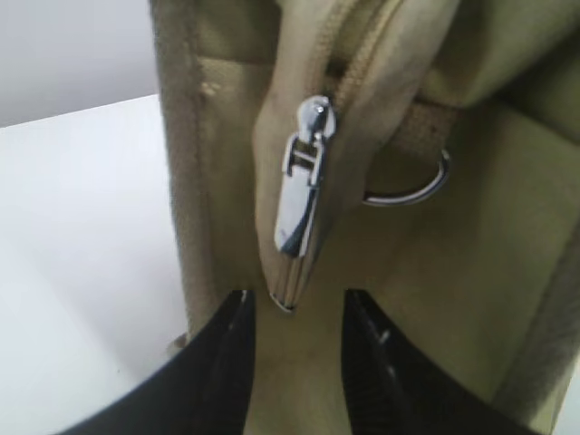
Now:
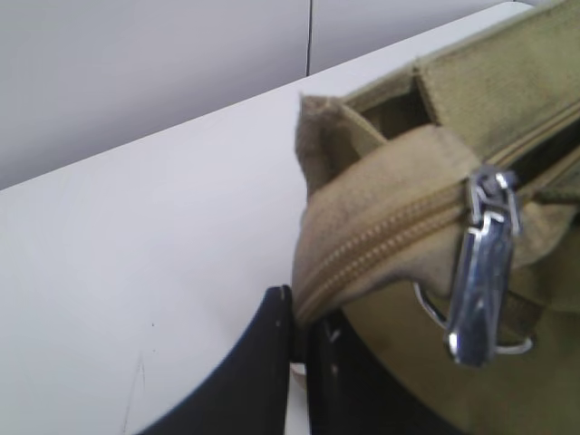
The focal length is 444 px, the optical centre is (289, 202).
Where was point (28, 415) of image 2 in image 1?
out of view
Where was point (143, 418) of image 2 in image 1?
out of view
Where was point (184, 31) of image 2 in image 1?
[72, 16]
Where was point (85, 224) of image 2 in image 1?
out of view
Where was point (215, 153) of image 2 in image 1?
[102, 141]
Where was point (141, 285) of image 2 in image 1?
out of view
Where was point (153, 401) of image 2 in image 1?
out of view
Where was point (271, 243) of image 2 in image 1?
[163, 226]
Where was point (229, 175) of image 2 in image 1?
[118, 161]
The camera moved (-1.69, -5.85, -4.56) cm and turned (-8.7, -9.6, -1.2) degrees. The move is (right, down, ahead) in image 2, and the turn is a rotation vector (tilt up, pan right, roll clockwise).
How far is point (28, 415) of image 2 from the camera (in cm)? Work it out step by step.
In image 1: out of view, so can't triangulate
Estimated depth: about 23.7 cm
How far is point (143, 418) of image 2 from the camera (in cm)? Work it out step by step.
In image 1: out of view, so can't triangulate
Estimated depth: about 23.8 cm
